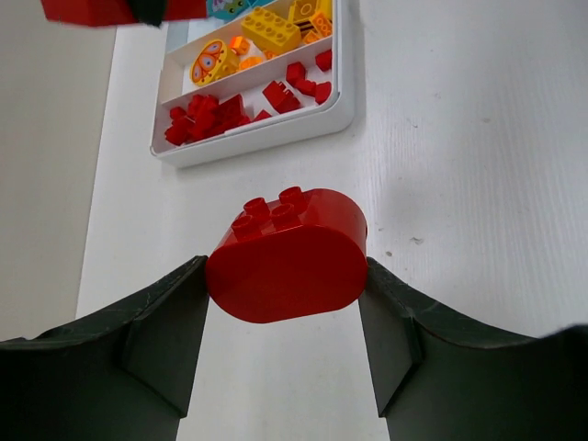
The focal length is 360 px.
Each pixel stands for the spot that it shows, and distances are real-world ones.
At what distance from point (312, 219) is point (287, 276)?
0.023 meters

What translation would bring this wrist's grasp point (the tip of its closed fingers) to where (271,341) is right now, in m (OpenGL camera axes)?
(-0.020, -0.103, -0.222)

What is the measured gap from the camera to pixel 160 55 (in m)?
0.573

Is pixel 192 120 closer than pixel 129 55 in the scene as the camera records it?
Yes

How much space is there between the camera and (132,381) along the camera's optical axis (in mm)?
80

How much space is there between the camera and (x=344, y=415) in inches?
12.61

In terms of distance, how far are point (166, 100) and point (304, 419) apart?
0.432 meters

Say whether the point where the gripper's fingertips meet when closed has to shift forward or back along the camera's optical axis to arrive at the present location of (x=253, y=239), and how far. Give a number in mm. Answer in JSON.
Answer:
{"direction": "back", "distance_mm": 22}

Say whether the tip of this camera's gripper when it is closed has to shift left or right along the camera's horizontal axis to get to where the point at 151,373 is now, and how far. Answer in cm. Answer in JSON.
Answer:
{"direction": "left", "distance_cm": 3.1}

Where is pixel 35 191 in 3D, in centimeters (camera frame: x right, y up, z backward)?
(-37.4, 4.9, -50.9)

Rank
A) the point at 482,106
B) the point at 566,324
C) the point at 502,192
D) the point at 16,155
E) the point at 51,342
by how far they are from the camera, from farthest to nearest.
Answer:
the point at 16,155 → the point at 482,106 → the point at 502,192 → the point at 566,324 → the point at 51,342

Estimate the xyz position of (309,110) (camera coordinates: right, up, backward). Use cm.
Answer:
(1.2, 11.2, -34.9)

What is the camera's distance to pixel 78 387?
61 mm

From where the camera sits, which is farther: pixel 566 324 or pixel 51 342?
pixel 566 324

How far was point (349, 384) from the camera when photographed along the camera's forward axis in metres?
0.324

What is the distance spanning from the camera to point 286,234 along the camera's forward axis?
12.4 centimetres

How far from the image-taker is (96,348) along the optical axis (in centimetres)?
6.6

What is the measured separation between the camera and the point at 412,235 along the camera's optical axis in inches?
12.73

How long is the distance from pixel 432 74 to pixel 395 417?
33.5cm

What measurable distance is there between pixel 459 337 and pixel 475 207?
0.268m

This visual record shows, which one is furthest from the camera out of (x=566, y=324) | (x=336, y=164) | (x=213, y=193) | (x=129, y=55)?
(x=129, y=55)

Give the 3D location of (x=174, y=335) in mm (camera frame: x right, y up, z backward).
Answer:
(-36, -32, -105)

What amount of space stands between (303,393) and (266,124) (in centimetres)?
27.1

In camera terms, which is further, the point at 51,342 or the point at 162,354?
the point at 162,354

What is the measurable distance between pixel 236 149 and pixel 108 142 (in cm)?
29.6

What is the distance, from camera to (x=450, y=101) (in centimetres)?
33.1

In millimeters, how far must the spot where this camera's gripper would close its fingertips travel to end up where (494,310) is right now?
214
